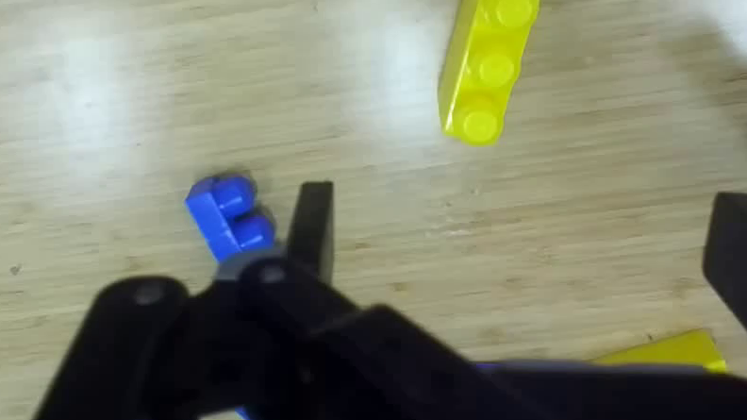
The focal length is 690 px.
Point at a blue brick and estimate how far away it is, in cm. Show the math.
Location: (235, 226)
Edge pixels: (210, 177), (246, 249)
Size in pixels = sqrt((246 - 210)^2 + (249 - 177)^2) = 80 px
True size ≈ 5.5 cm
Depth = focal length * true size / size in pixels = 690 * 5.5 / 80 = 47.4 cm
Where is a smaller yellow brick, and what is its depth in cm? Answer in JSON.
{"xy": [499, 5], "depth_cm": 35.2}
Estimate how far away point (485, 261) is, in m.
0.51
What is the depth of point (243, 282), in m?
0.11
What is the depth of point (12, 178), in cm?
49.7
